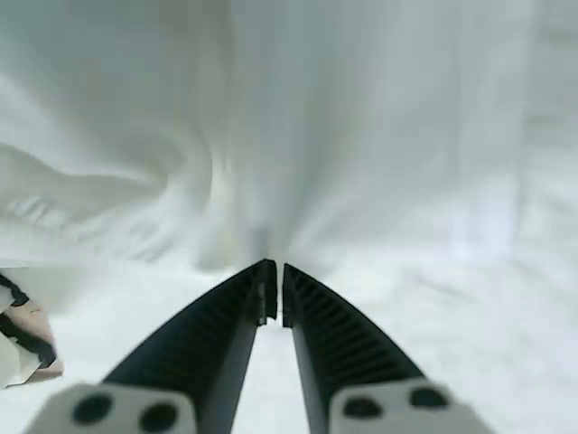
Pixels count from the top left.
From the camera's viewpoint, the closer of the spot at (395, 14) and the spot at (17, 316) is the spot at (395, 14).
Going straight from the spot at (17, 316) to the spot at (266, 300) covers 17 centimeters.
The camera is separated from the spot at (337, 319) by 11 centimeters.
